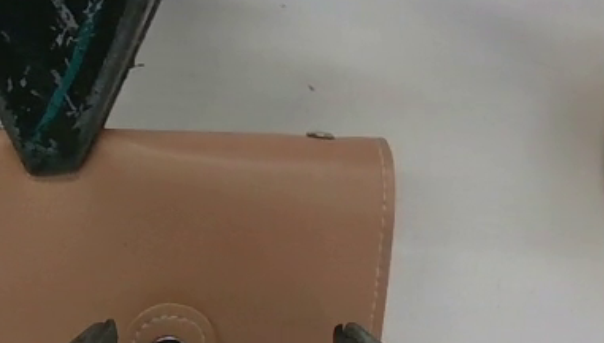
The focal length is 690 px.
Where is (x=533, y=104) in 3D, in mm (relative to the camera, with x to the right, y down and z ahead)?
(91, -26, 288)

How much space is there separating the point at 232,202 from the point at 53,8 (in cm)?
5.6

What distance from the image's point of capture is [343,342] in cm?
13.3

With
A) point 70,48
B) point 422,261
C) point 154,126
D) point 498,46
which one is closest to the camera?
point 70,48

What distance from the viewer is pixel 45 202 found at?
148 millimetres

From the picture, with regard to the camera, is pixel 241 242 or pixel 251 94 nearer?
pixel 241 242

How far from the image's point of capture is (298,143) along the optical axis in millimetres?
162

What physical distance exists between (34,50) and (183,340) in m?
0.071

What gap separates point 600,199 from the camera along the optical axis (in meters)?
0.294

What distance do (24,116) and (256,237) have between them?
0.057 meters

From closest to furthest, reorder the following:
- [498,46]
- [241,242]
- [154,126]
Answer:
[241,242] < [154,126] < [498,46]

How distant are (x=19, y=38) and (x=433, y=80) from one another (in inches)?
6.66

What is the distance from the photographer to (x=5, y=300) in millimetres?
149

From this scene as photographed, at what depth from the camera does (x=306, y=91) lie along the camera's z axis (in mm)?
237

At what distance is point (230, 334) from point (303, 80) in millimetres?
105

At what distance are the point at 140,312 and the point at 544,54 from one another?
21.1 centimetres

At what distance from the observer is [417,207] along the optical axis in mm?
248

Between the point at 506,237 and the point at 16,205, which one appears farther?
the point at 506,237

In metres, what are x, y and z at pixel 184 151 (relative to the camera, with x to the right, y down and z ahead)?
(-0.027, -0.004, 0.154)

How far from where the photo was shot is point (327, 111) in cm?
23.9

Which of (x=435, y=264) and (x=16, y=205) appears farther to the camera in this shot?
(x=435, y=264)

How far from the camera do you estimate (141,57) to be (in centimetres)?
21.1

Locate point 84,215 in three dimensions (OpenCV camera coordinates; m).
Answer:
(-0.049, 0.010, 0.150)
